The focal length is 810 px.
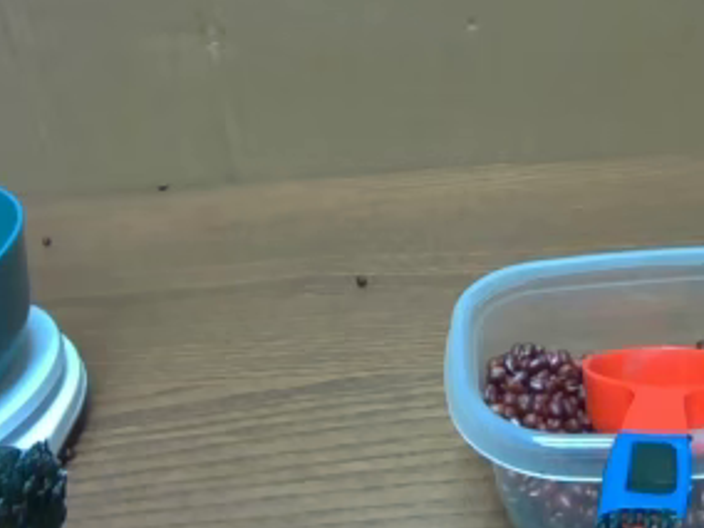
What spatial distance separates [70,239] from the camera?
1.989 ft

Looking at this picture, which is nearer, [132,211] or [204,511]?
[204,511]

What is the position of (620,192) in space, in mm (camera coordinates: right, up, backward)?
(193, 51, -556)

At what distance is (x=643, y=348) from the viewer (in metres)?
0.332

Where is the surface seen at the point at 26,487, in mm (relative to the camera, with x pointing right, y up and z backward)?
(-35, -24, -95)

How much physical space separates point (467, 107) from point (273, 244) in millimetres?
179

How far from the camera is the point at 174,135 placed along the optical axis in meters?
0.639

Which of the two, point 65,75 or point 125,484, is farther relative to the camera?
point 65,75

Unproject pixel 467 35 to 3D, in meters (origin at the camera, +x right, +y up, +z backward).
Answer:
(0.084, 0.167, -0.572)

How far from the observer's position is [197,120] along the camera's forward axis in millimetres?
631

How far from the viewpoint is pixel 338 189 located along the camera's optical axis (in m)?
0.621

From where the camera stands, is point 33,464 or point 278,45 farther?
point 278,45

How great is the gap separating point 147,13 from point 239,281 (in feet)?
0.723

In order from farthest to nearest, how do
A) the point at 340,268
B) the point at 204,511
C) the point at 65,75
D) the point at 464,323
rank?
the point at 65,75, the point at 340,268, the point at 204,511, the point at 464,323

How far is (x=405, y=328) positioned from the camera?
45.1 centimetres

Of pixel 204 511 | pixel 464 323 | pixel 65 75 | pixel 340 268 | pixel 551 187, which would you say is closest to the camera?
pixel 464 323

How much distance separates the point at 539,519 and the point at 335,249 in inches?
11.05

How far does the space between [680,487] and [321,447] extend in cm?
20.0

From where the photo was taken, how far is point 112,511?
0.365 m

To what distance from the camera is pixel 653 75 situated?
56.8 centimetres

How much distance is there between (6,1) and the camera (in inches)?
23.69

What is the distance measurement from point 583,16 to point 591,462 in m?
0.397

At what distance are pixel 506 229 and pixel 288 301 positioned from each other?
0.499 feet
